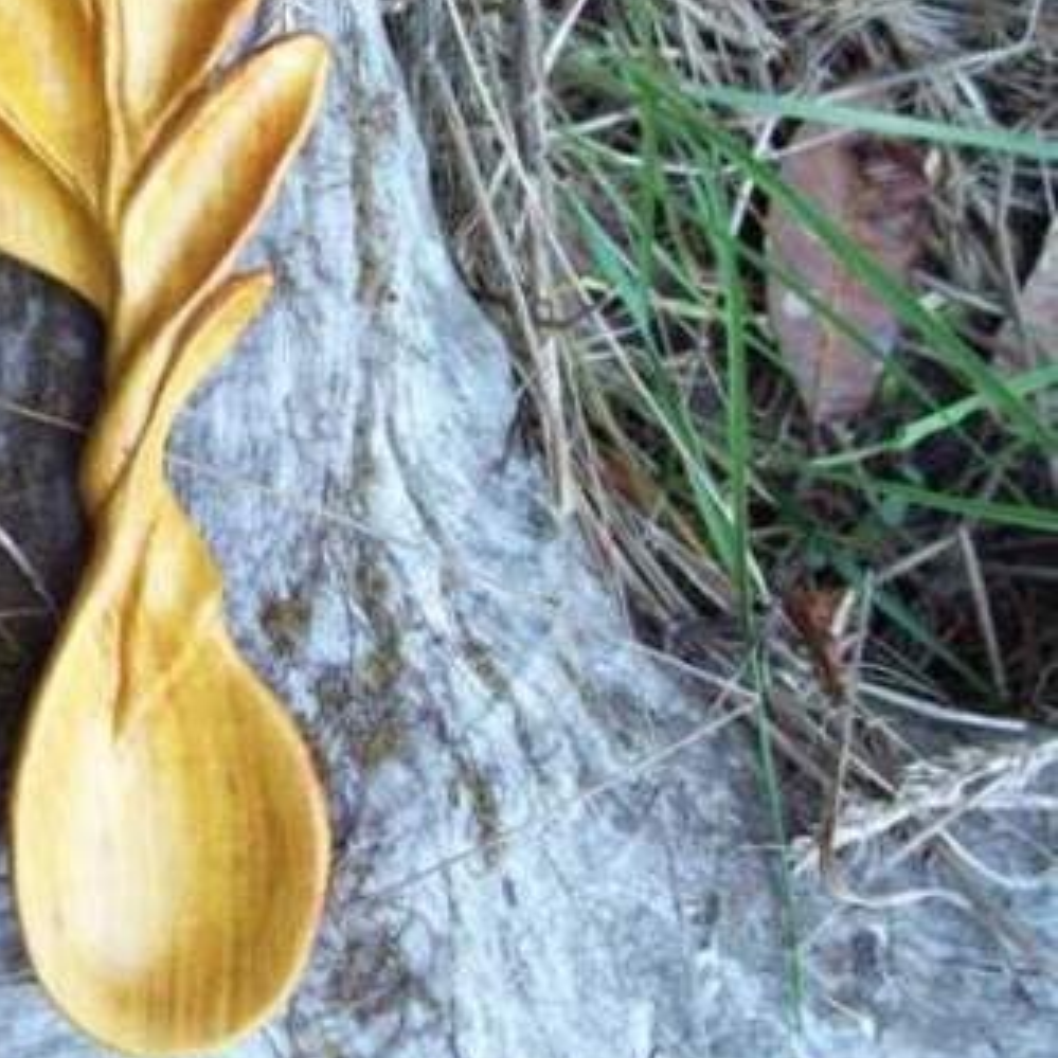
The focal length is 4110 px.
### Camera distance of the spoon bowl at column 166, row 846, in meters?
Approximately 0.650 m.

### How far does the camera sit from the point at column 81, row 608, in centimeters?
It's roughly 64.2 cm from the lens.

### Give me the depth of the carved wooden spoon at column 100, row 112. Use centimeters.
65.6 cm or so.

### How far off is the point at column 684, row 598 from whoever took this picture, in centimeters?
It's 73.9 cm away.

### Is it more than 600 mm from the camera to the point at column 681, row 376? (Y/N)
Y.

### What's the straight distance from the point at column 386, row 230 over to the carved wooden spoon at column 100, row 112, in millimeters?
approx 65 mm

